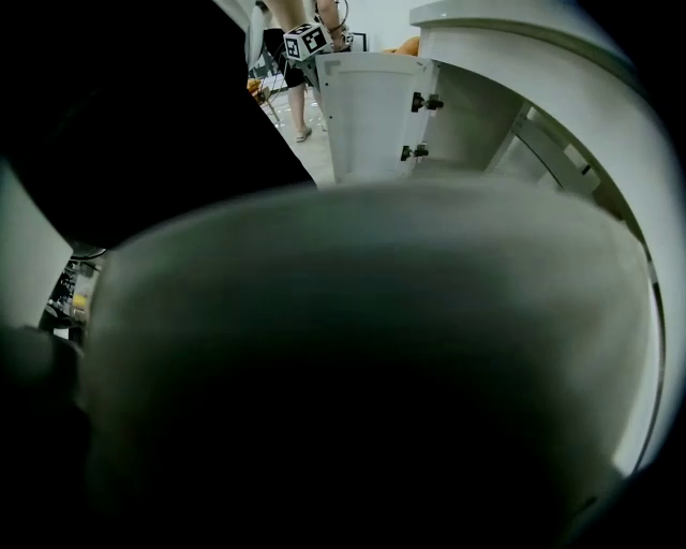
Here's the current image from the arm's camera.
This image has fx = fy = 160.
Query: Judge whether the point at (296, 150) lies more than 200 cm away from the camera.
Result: No.
